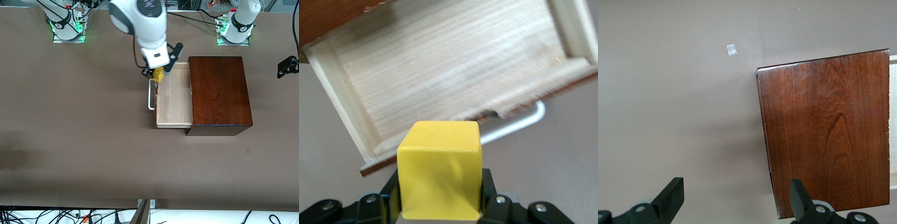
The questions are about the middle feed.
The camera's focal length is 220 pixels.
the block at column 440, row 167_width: 5 cm
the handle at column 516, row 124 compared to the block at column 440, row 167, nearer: The block
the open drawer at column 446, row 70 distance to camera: 31 cm
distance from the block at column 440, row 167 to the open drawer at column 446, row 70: 20 cm
